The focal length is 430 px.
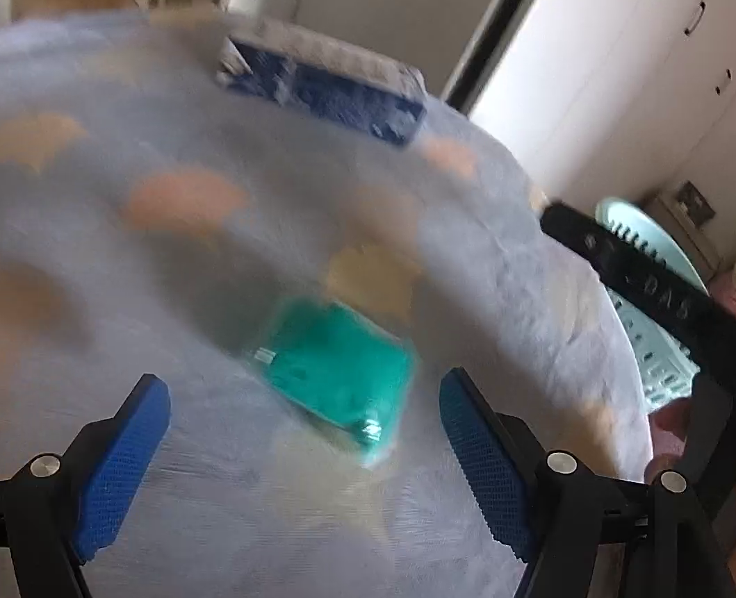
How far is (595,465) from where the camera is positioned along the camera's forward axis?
19.0 centimetres

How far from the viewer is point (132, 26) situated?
0.231 meters

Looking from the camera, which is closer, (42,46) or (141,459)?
(141,459)

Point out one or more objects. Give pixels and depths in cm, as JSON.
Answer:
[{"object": "basket", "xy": [647, 350], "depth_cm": 34.5}, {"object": "patterned bedspread", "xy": [28, 225], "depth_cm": 13.1}, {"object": "teal packet", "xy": [338, 374], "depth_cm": 14.3}]

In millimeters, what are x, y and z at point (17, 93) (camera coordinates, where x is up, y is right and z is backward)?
(116, -196, -160)

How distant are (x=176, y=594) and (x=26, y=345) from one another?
0.094 metres

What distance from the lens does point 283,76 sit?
0.739 ft

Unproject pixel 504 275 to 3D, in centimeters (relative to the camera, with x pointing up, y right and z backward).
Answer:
(1.3, 8.0, -23.9)

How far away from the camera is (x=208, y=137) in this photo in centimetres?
20.2

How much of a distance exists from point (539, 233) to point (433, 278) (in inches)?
4.84

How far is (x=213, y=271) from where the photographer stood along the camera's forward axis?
0.159 m

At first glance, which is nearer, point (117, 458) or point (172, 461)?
point (117, 458)

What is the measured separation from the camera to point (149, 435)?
3.59 inches

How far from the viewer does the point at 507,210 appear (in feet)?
0.930

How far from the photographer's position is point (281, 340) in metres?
0.150

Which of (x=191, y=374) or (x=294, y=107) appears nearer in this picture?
(x=191, y=374)

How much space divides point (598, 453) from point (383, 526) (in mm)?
134

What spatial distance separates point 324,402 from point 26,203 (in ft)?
0.488
